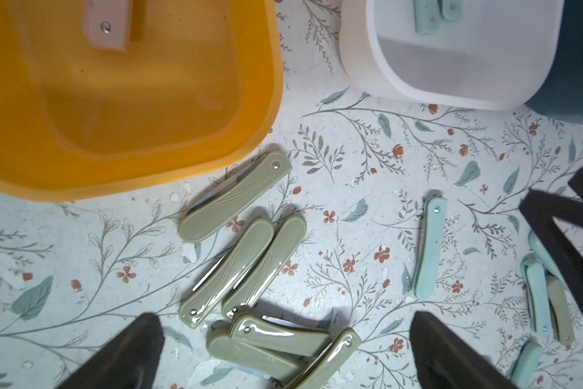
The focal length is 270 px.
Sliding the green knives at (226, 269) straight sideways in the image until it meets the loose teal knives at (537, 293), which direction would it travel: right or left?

right

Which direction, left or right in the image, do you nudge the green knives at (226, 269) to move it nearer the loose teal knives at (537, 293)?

right

